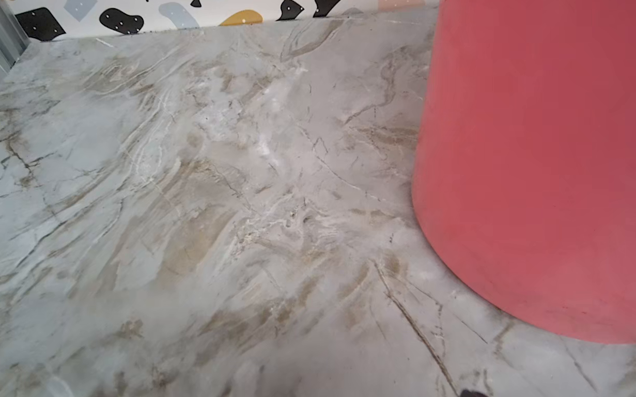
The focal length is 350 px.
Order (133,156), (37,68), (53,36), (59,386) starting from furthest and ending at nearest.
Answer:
(53,36)
(37,68)
(133,156)
(59,386)

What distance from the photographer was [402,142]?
10.65 inches

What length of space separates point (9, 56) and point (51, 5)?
0.07 metres

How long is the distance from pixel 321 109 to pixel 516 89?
19.2 cm

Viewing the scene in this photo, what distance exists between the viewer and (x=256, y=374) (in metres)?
0.17

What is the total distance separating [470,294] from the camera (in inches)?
7.63

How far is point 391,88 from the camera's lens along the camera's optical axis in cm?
31.2

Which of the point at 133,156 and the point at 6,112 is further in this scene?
the point at 6,112

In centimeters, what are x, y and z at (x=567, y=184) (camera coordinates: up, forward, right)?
(0.4, 12.0, 8.0)

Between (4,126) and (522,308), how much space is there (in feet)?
1.33

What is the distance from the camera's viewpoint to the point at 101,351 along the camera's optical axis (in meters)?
0.17

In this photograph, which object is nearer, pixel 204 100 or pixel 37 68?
pixel 204 100

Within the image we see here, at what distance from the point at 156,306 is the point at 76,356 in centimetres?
4.5

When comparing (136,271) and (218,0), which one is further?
(218,0)

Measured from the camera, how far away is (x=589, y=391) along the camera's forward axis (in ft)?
0.55

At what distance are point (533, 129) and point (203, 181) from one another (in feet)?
0.65

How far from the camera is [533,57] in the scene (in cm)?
10.8

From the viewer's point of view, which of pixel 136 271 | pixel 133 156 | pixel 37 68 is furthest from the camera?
pixel 37 68

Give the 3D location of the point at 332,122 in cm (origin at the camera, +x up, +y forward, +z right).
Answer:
(5.7, 28.6, 1.0)

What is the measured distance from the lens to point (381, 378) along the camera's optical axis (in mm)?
167

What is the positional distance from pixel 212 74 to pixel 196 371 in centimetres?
25.6

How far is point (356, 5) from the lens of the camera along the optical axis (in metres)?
0.42

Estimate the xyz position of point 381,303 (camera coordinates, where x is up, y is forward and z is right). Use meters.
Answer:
(-0.054, 0.191, 0.034)
